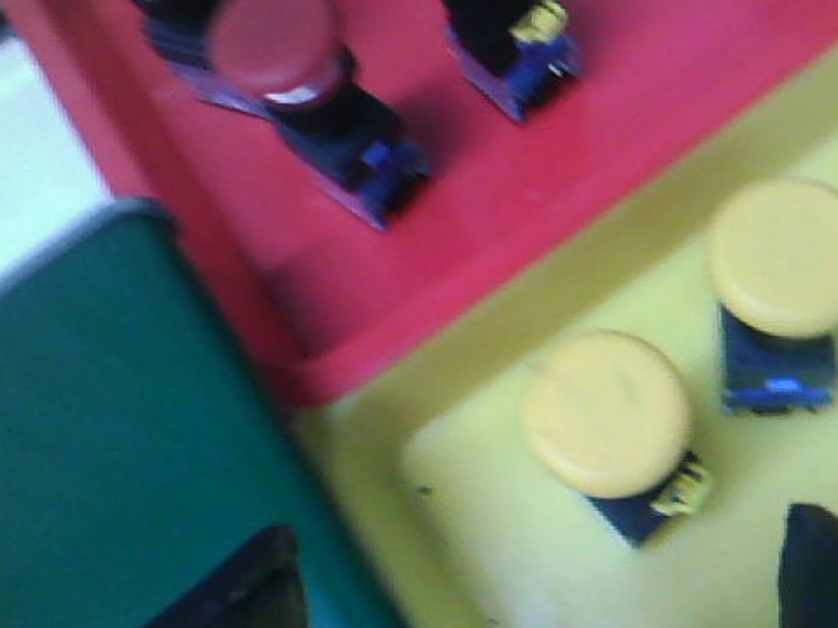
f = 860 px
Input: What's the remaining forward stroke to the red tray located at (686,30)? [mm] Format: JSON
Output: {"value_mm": 232}
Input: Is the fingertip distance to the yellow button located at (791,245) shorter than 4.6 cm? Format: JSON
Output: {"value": false}
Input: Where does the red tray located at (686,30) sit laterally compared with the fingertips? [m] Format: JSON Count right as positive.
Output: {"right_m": 0.051}
